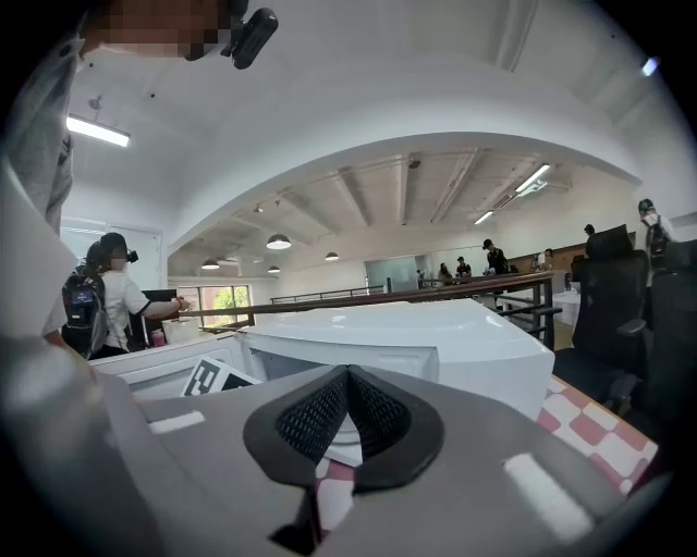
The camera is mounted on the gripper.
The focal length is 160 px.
Pixel (378, 268) lies at roughly 19 feet from the camera.
A string stretched from pixel (350, 227) to pixel (456, 344) would measure 19 feet.
From the camera's viewpoint, the farther of pixel (199, 302) and pixel (456, 344) is pixel (199, 302).
The z-distance from the camera to pixel (312, 272) is 20 feet.
Pixel (312, 272) and pixel (490, 178) are 20 feet apart.
